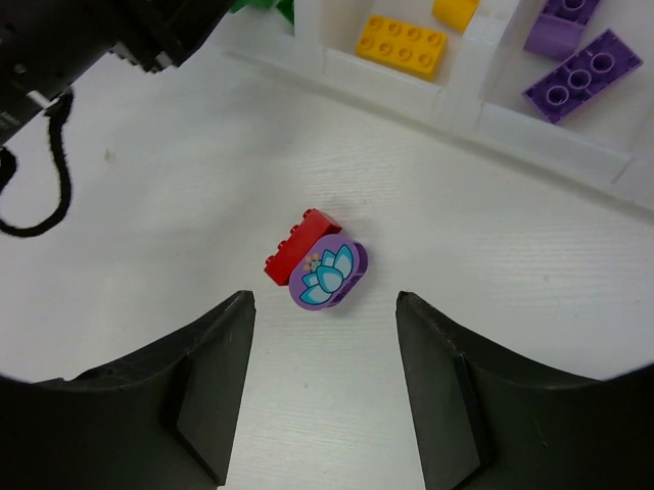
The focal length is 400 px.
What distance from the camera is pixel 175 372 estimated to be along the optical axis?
77mm

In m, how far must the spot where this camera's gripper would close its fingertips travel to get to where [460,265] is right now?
0.18

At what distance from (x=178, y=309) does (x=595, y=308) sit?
33.4 centimetres

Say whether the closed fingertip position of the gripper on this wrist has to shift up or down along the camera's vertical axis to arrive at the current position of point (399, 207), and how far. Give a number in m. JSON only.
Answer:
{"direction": "up", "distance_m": 0.048}

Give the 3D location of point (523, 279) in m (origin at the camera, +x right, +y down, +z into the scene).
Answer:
(0.141, 0.025, 0.282)

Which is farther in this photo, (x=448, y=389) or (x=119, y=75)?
(x=119, y=75)

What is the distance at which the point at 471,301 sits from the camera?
292 millimetres

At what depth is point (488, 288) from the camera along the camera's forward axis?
0.29m

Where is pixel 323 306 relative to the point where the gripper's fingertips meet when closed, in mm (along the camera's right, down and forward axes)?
(0, 26, 147)

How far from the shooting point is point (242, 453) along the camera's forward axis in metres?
0.34

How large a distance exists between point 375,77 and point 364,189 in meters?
0.09

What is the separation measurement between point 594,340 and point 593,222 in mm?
80

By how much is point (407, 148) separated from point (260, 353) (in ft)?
0.68

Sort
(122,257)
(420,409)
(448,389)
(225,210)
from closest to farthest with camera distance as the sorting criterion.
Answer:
(448,389), (420,409), (225,210), (122,257)

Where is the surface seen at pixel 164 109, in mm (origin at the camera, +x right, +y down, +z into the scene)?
(-157, -132, 394)

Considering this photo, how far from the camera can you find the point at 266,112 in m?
0.36

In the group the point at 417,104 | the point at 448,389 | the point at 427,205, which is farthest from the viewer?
the point at 427,205

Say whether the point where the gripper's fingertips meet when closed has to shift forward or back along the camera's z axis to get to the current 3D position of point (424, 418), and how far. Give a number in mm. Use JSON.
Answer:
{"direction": "back", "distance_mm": 42}

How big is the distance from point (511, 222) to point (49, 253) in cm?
45.4

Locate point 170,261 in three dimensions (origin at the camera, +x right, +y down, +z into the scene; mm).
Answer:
(-144, 17, 379)

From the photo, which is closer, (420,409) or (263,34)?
(420,409)

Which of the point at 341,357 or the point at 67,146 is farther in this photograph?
the point at 67,146

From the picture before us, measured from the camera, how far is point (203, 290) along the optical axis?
36.5cm

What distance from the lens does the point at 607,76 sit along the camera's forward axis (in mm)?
254

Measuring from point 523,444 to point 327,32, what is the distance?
289mm

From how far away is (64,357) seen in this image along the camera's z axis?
0.41 metres

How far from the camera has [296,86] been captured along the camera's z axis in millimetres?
349
